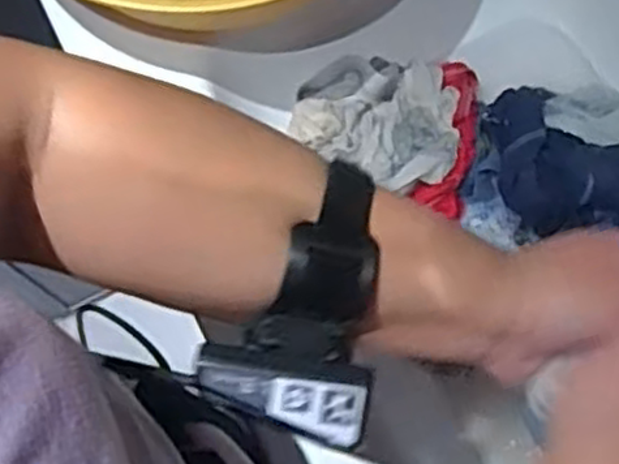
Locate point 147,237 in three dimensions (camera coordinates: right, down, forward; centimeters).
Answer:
(-5.7, 0.2, 32.5)

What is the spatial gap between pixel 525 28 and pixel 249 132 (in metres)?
0.430

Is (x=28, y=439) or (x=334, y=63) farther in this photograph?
(x=334, y=63)

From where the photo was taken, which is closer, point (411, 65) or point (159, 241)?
point (159, 241)

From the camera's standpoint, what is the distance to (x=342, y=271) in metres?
0.340

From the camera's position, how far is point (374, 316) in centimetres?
35.9

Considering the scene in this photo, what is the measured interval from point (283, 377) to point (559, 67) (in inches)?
18.08

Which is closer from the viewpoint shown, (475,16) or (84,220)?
(84,220)

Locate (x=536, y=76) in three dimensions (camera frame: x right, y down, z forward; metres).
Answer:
(0.188, -0.129, 0.707)

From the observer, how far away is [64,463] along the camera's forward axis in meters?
0.269

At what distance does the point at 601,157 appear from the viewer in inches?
24.58

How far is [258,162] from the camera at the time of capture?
13.54 inches

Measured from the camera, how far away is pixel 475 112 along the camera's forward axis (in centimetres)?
64.3

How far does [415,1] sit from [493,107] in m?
0.107

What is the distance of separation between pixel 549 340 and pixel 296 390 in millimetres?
107

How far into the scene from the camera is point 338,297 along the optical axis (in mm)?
342

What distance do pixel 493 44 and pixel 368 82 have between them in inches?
4.86

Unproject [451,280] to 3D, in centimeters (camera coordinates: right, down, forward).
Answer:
(5.8, 2.0, 35.5)

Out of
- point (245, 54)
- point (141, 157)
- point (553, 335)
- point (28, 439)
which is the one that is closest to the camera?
point (28, 439)

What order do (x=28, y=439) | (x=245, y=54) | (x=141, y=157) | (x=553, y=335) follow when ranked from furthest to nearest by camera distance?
(x=245, y=54) → (x=553, y=335) → (x=141, y=157) → (x=28, y=439)

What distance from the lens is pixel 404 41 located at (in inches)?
27.23

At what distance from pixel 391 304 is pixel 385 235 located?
28 millimetres

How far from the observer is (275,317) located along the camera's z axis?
35.4 centimetres
